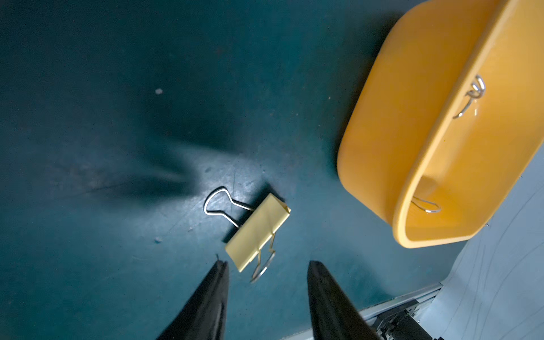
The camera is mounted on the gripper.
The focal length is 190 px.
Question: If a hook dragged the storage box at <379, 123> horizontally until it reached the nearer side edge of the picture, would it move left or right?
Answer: right

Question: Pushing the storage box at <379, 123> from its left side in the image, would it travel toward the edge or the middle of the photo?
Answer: the edge

